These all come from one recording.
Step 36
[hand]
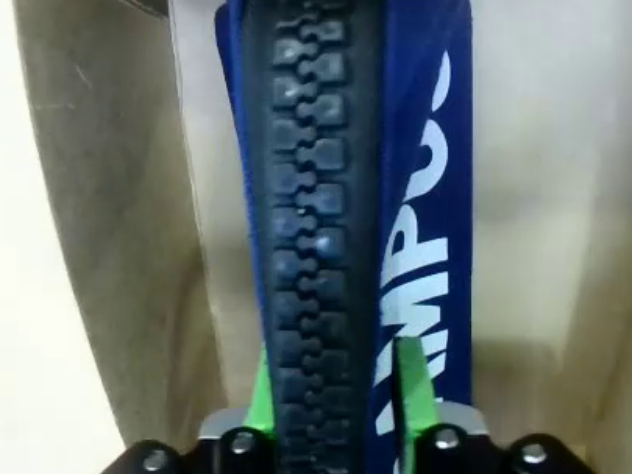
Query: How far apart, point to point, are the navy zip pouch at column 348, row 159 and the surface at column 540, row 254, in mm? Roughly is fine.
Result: 135 mm.
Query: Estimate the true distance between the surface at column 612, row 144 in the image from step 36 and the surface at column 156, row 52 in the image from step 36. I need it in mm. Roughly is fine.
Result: 163 mm.
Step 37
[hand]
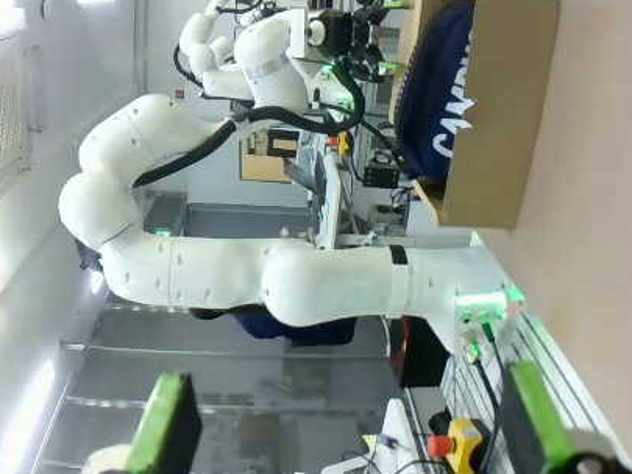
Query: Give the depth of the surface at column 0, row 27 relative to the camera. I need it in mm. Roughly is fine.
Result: 2478 mm.
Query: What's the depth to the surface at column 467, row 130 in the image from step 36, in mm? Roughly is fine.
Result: 172 mm.
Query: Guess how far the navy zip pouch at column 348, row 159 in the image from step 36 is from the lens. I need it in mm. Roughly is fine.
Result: 98 mm.
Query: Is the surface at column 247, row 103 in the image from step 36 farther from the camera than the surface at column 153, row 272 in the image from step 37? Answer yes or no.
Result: No.
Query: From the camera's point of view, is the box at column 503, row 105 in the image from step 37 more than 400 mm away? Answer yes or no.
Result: Yes.
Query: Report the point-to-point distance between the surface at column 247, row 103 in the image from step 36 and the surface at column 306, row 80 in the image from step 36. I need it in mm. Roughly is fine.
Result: 12 mm.
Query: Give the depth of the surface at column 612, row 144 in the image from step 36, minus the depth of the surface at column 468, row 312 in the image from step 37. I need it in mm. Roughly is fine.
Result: -659 mm.
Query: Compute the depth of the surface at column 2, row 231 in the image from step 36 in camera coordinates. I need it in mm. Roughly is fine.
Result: 141 mm.
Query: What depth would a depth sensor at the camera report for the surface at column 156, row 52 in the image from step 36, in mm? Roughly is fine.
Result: 176 mm.
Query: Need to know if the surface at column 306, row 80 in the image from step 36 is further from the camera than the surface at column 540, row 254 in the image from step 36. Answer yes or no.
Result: No.
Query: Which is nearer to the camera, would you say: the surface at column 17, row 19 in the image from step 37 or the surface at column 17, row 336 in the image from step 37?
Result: The surface at column 17, row 19 in the image from step 37.
